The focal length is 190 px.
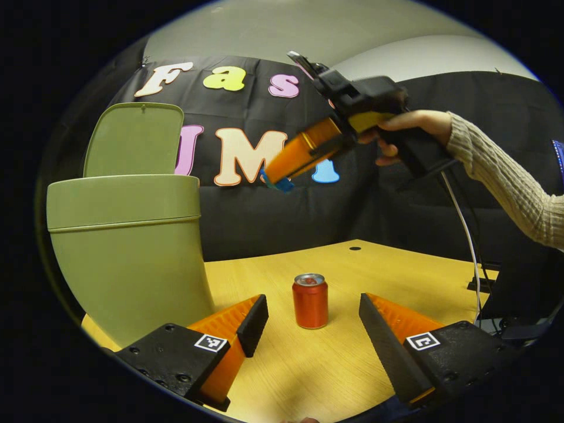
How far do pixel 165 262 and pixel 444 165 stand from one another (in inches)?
11.81

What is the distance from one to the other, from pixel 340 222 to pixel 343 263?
38.6 centimetres

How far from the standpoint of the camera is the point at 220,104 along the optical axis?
692 millimetres

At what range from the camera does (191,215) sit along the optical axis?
0.149 meters

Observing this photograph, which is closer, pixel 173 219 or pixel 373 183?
pixel 173 219

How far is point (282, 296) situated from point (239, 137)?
707 millimetres

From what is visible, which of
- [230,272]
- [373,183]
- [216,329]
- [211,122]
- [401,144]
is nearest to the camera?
[216,329]

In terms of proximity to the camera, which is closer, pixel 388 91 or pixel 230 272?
pixel 388 91

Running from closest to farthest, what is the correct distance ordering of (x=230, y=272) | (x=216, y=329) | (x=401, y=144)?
(x=216, y=329), (x=401, y=144), (x=230, y=272)

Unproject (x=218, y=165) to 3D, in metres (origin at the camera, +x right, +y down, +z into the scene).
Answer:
(-0.265, -0.207, 0.709)

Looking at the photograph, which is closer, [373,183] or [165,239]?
[165,239]

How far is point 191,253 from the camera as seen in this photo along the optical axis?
147 millimetres

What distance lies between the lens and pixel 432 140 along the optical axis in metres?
0.149

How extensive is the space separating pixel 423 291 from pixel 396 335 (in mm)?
349

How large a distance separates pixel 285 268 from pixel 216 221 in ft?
1.140

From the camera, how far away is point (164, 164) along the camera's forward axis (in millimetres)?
271

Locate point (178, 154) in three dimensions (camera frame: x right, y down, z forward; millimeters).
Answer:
(-433, -259, 641)

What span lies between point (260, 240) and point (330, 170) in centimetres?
50.6

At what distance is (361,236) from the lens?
3.133 feet

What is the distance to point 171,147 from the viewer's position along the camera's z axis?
0.270 meters

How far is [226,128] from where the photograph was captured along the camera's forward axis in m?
0.712

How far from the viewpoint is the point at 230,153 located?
2.381ft

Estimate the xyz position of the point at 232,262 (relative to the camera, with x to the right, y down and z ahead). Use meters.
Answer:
(-0.190, 0.213, 0.660)
